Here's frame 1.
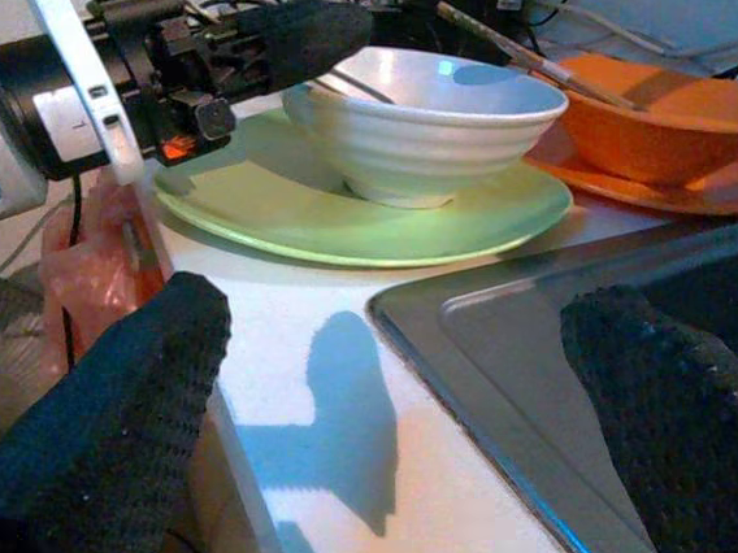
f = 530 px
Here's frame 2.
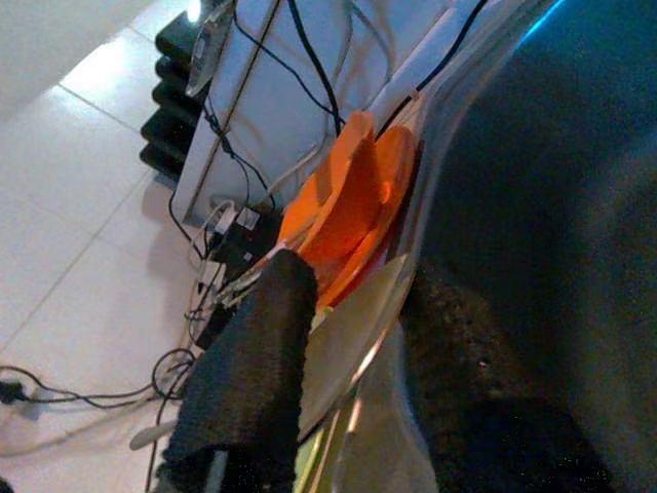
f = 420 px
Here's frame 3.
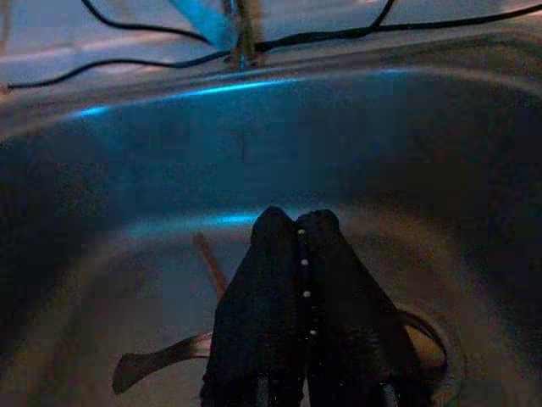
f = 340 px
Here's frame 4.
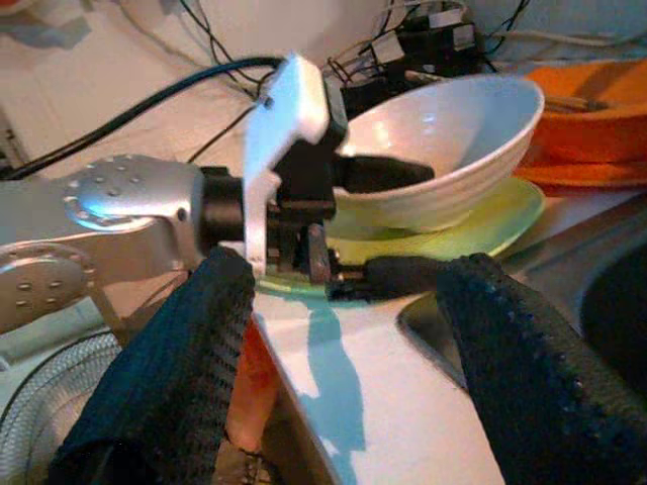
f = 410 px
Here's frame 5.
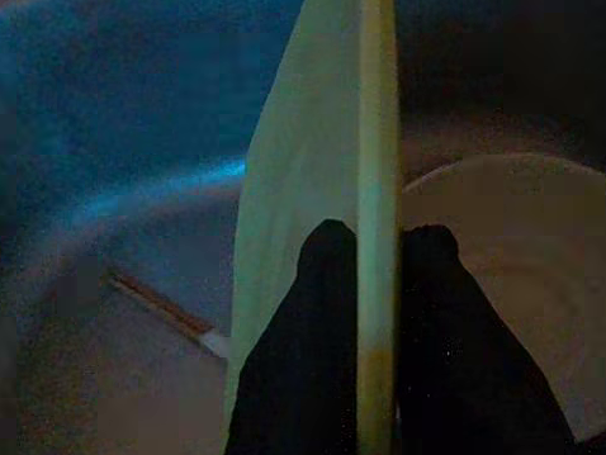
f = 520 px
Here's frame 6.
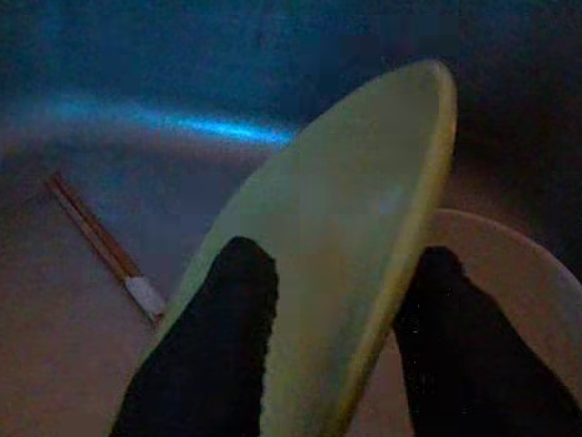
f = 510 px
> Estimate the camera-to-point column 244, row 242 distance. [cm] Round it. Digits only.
10
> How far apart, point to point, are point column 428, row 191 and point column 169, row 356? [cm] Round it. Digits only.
5
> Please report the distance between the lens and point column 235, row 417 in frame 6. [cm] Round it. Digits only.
6
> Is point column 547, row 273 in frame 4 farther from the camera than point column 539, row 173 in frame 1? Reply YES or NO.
NO.
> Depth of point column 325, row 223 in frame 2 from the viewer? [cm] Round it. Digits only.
33
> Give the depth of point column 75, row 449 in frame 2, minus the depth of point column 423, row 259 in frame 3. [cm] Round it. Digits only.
43
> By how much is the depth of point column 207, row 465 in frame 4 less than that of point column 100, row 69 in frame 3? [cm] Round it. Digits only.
31
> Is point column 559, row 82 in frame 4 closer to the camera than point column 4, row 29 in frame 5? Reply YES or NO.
NO.
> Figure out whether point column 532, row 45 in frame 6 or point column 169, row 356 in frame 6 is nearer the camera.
point column 169, row 356 in frame 6
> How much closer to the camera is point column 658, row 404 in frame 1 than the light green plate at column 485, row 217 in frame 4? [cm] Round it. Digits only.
20
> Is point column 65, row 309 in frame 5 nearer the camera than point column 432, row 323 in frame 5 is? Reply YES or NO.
NO.
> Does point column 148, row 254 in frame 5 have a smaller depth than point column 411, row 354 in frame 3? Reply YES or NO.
NO.
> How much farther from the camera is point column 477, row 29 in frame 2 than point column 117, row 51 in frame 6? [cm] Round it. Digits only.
8
